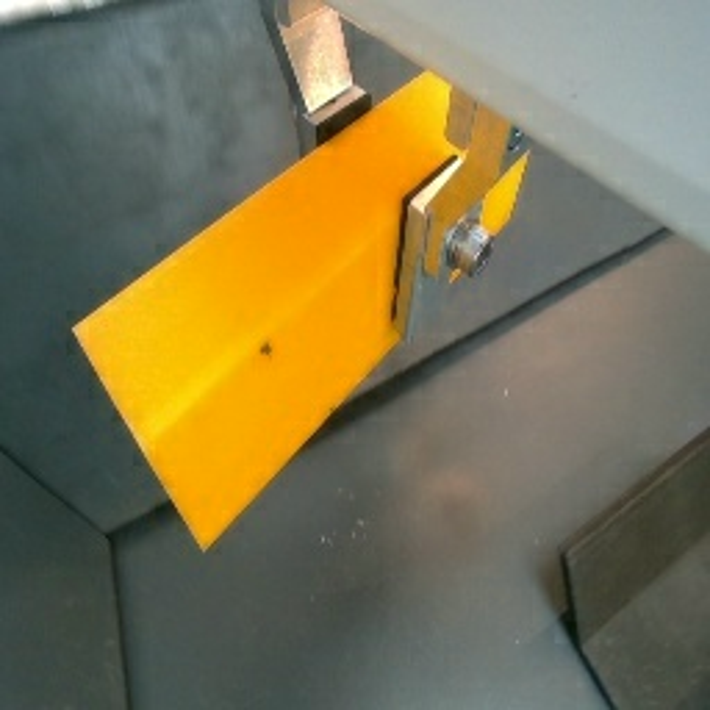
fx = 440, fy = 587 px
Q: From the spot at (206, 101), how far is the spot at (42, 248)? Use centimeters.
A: ~10.4 centimeters
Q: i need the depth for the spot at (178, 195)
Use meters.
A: ~0.241 meters
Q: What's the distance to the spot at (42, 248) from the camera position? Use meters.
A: ~0.220 meters
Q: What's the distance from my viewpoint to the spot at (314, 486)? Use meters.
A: ~0.263 meters
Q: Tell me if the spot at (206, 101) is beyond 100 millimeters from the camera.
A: Yep
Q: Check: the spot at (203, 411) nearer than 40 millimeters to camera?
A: Nope
